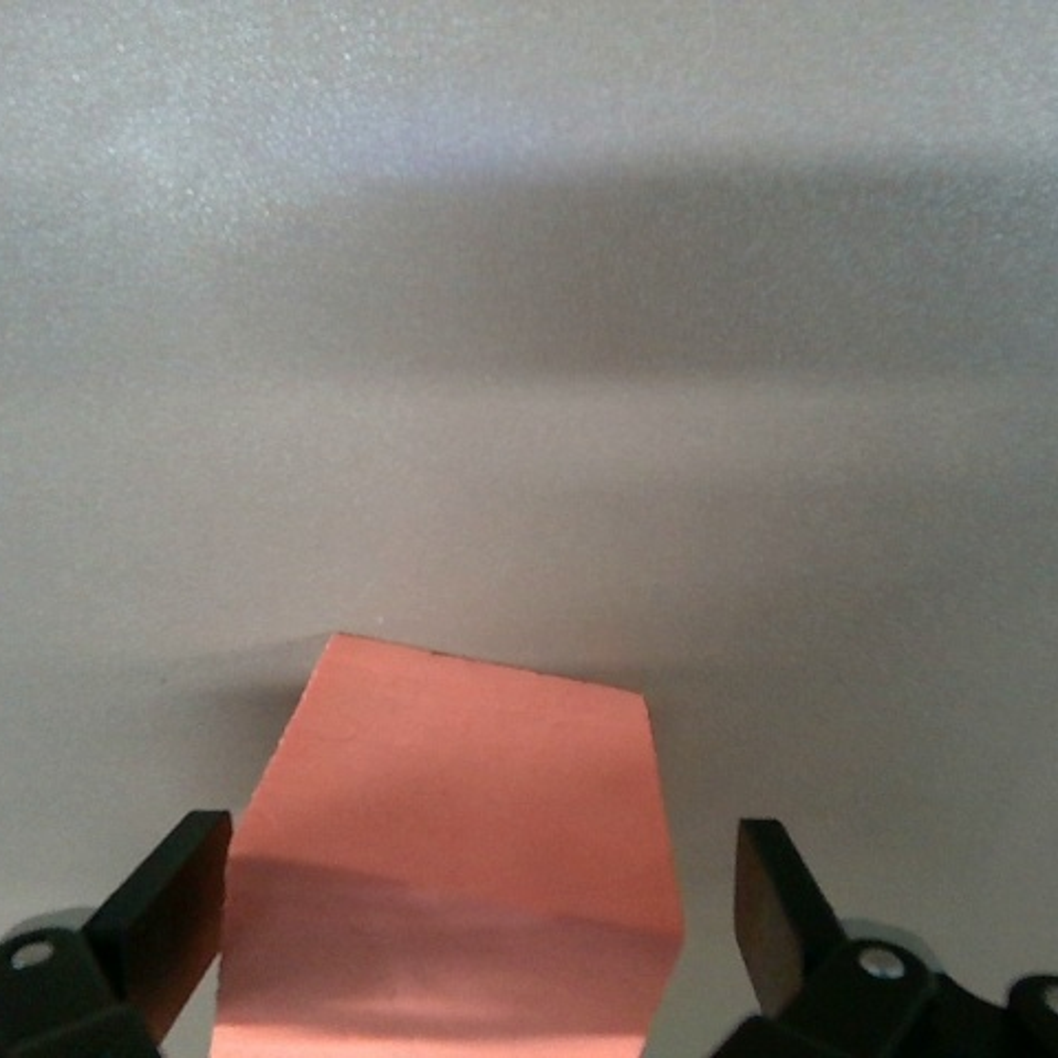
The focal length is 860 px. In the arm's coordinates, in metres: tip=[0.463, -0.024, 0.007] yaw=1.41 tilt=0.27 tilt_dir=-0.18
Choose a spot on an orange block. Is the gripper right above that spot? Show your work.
Orange block: at (466, 818)
Where the gripper would land: (491, 807)
Gap right in the image ≈ 0.000 m
Gap up in the image ≈ 0.035 m
Image right, in the arm's axes = (cos(yaw), sin(yaw)) = (cos(1.41), sin(1.41)) = (0.160, 0.987)
Image up, in the arm's axes = (-sin(yaw), cos(yaw)) = (-0.987, 0.160)
Move = gap right × image right + gap up × image up = 0.000 × (0.160, 0.987) + 0.035 × (-0.987, 0.160) = (-0.035, 0.006) m
Goal = tip + move = (0.463, -0.024) + (-0.035, 0.006) = (0.428, -0.018) m
Distance to move = √((-0.035)² + 0.006²) = 0.036 m
Lined up (within 0.02 m)? 0.036 ≥ 0.02, so no
